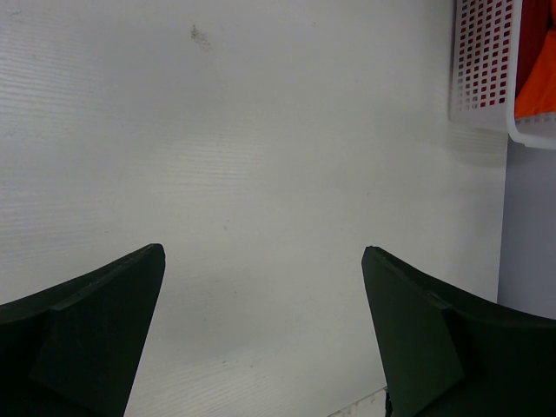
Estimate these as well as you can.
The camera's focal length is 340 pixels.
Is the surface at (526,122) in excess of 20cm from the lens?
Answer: yep
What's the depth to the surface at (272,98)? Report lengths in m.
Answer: 0.349m, roughly.
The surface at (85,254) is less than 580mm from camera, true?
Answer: yep
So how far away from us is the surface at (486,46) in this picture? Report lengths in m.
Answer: Maybe 0.454m.
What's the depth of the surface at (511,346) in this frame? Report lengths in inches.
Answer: About 2.2in from the camera.
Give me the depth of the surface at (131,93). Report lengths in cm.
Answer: The surface at (131,93) sits about 27.6cm away.
